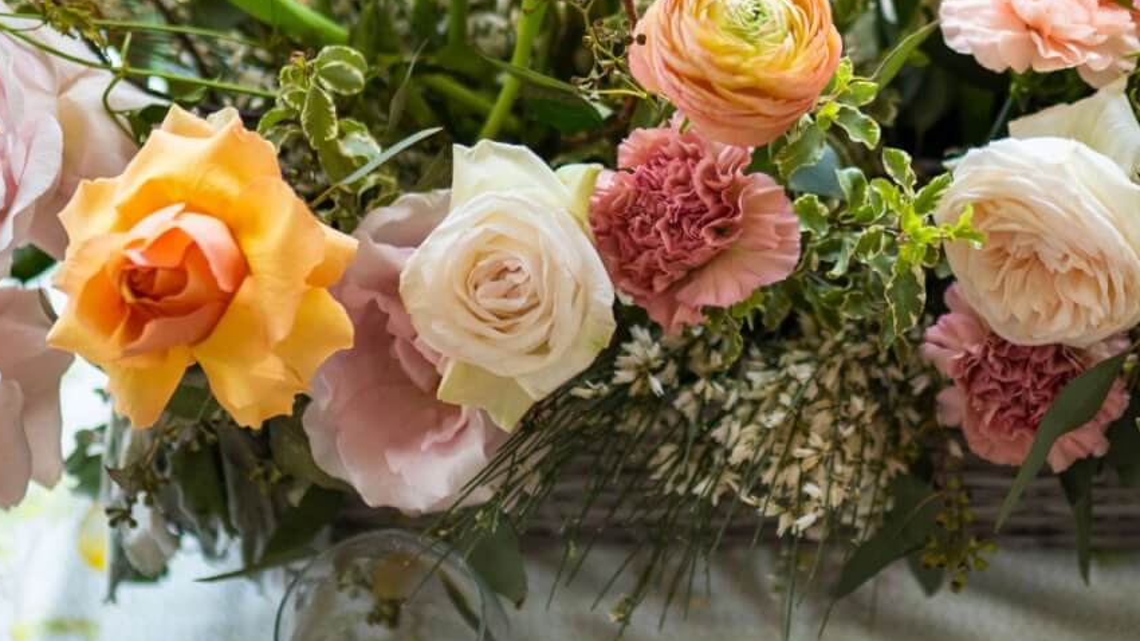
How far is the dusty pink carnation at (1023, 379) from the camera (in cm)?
77.4
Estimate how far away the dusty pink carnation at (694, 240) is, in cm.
69.5
